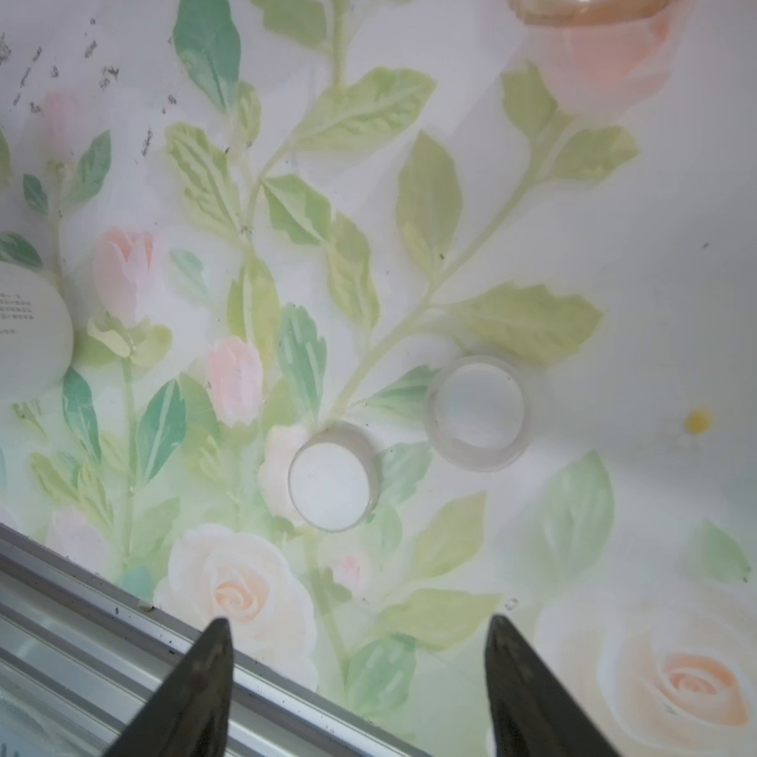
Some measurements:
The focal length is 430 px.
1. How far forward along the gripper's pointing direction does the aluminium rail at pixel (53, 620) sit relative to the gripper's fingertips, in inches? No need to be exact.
Looks like 4 inches.
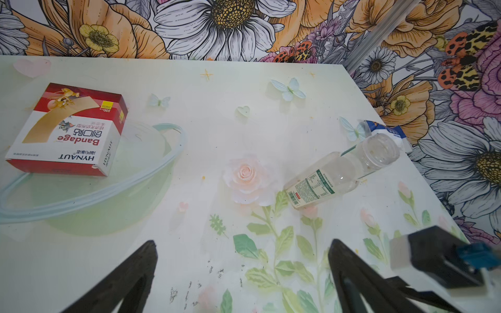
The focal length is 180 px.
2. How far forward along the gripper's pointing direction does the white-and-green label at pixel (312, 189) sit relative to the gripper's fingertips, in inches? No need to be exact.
Looks like 7 inches.
